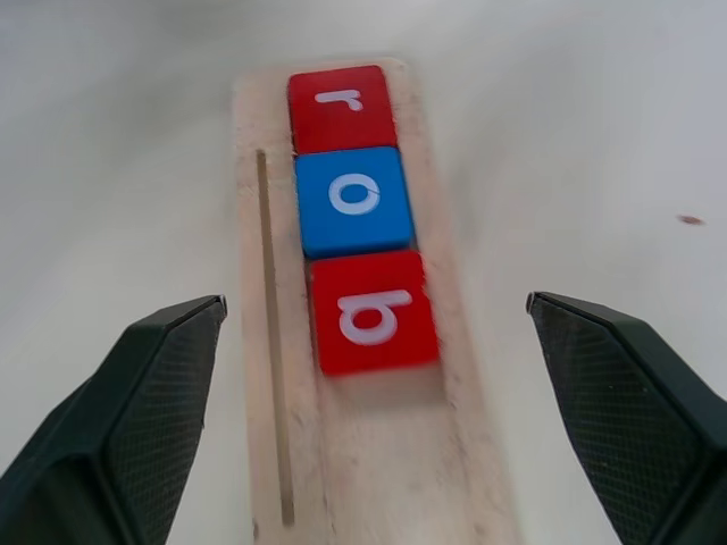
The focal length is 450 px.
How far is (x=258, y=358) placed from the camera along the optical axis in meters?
0.120

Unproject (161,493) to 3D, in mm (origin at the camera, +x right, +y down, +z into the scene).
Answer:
(-30, 34, 69)

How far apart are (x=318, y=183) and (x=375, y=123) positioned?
2.8 centimetres

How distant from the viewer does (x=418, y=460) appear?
11.4 centimetres

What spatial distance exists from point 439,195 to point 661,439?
94mm

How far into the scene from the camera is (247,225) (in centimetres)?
13.6

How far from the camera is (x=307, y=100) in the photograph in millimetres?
142

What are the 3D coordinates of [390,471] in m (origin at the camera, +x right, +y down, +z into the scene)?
(0.008, 0.051, 0.113)

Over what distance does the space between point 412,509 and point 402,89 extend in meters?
0.131

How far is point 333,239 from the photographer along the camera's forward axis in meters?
0.124

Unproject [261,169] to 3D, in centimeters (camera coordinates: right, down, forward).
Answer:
(-3.0, -3.3, 14.2)

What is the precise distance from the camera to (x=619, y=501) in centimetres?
7.0

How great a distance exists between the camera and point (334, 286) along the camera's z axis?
119 millimetres

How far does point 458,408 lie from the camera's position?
0.117 m

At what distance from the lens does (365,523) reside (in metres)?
0.109

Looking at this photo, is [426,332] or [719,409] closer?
[719,409]

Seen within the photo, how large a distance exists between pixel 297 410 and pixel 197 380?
0.122ft

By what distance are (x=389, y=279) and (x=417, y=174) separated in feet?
0.134

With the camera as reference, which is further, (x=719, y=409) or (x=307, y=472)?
(x=307, y=472)

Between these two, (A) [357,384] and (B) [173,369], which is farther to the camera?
(A) [357,384]

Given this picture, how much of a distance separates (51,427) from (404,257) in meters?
0.087
